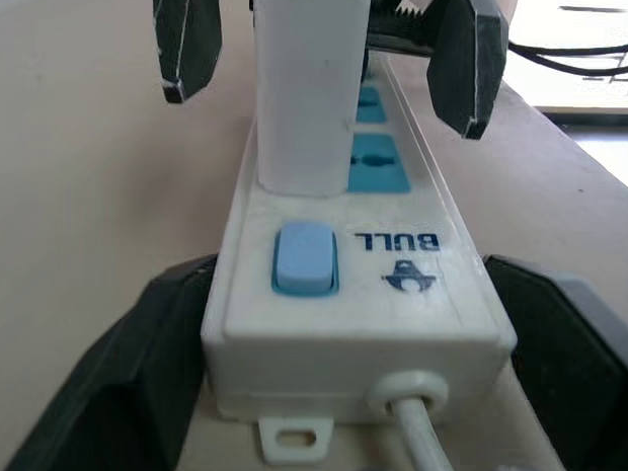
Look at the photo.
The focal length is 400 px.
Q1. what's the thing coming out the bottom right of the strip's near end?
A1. It's a white power cord.

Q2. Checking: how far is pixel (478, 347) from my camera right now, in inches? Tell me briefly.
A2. Approximately 2.8 inches.

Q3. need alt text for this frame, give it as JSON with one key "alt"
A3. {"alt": "Wrist camera view of a white power strip on a pale surface, with dark gripper parts around it"}

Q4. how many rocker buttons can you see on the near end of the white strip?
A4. There is one rocker button.

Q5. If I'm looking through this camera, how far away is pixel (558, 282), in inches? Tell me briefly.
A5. Looks like 3.0 inches.

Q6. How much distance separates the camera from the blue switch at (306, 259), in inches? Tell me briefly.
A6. Roughly 3.2 inches from the viewpoint.

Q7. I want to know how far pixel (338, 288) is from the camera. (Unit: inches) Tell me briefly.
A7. It's about 3.1 inches away.

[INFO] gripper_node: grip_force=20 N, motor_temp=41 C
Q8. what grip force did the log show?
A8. 20 N

